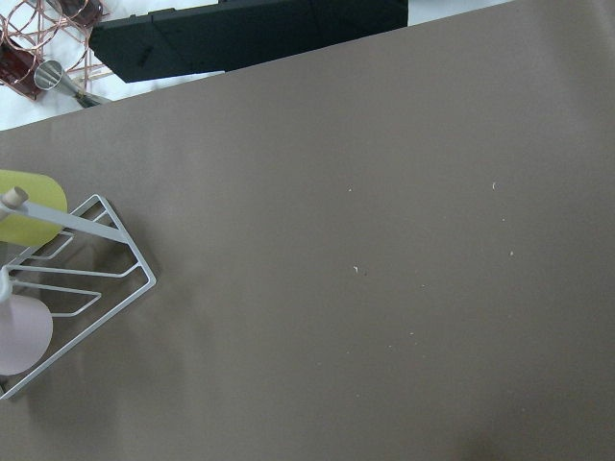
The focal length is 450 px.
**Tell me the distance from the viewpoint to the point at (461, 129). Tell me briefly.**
From the lens, the point at (461, 129) is about 0.474 m away.

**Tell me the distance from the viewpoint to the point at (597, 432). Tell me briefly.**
From the lens, the point at (597, 432) is about 0.402 m away.

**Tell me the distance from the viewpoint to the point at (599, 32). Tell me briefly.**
From the lens, the point at (599, 32) is about 0.466 m away.

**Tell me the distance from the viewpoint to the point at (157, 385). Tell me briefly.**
From the lens, the point at (157, 385) is about 0.483 m away.

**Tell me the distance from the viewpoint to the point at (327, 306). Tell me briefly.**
From the lens, the point at (327, 306) is about 0.466 m away.

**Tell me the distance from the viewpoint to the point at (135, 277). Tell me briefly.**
From the lens, the point at (135, 277) is about 0.509 m away.

